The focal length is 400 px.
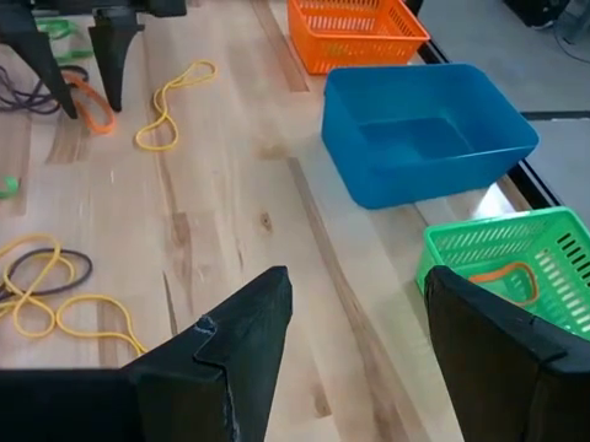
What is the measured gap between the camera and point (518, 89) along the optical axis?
217.5 cm

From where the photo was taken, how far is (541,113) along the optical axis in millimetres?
2073

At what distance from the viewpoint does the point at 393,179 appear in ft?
1.065

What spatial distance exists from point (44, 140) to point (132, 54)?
0.463ft

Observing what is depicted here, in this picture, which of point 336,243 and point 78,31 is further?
point 78,31

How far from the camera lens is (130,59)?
0.425m

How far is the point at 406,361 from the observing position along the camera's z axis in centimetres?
28.3

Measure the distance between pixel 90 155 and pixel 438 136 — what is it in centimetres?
34.5

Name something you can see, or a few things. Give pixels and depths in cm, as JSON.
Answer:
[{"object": "green basket", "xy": [534, 273], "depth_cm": 34.3}]

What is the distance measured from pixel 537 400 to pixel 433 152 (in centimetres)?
38.9

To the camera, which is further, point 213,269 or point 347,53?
point 347,53

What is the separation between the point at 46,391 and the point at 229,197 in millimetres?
311

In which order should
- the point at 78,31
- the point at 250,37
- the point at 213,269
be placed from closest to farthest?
1. the point at 213,269
2. the point at 78,31
3. the point at 250,37

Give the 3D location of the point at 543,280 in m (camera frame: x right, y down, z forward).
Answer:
(0.221, 0.053, 0.337)

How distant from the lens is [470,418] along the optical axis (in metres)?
0.080

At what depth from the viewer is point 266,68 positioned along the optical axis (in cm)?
45.6

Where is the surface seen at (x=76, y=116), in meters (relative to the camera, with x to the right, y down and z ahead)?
(-0.187, -0.091, 0.358)

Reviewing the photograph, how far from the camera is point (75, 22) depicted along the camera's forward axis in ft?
1.452
